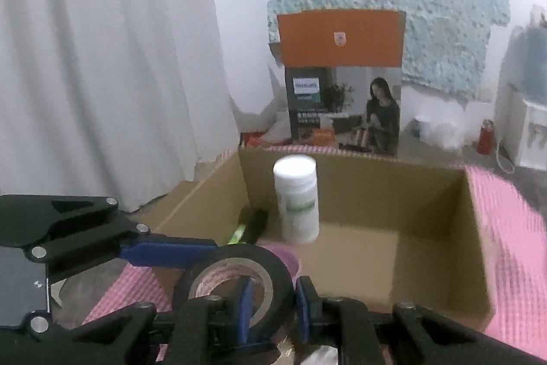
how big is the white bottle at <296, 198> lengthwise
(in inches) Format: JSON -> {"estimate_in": 4.5}
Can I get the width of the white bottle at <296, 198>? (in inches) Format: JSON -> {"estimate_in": 2.0}
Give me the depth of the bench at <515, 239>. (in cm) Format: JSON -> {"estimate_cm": 35.0}
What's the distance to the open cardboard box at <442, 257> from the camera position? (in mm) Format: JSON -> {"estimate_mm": 360}
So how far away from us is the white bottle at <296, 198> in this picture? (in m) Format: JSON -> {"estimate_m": 0.376}
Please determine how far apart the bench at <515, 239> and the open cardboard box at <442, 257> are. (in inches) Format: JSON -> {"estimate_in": 4.8}
